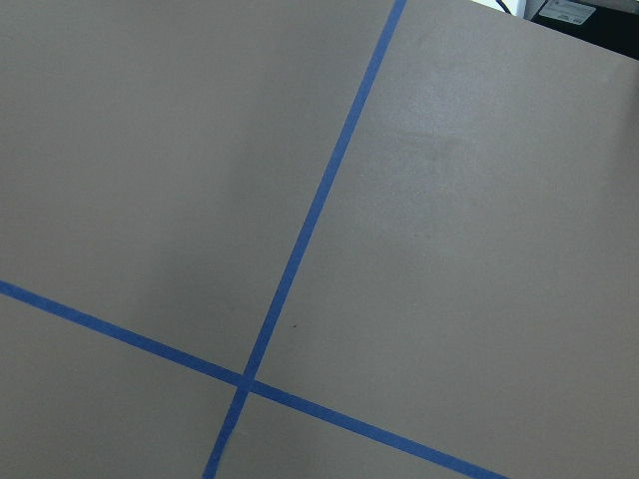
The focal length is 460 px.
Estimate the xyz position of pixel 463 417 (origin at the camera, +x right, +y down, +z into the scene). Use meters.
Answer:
(0.119, 0.149, 0.381)

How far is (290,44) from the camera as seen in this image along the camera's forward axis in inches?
16.89

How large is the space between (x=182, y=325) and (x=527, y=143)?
1.136ft

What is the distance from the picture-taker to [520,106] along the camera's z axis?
1.396 feet

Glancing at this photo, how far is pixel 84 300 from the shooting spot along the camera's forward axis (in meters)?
0.387

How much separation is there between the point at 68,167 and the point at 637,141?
515mm

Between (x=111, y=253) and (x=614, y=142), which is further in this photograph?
(x=614, y=142)

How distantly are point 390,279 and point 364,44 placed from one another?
221 mm

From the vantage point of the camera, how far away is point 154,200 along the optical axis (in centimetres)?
40.2

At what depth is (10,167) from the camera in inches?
15.86

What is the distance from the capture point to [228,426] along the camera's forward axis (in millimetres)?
375

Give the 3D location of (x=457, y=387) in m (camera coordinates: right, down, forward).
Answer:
(0.115, 0.125, 0.385)

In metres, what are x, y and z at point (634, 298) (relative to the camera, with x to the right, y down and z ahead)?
(0.275, 0.053, 0.401)

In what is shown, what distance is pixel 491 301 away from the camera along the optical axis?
15.62 inches

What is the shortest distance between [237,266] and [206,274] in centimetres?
2.7

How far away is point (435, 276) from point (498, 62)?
0.212 meters

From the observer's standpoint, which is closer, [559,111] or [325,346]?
[325,346]

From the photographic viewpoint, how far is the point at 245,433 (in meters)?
0.374

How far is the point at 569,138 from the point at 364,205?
0.656ft

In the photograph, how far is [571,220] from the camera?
410mm
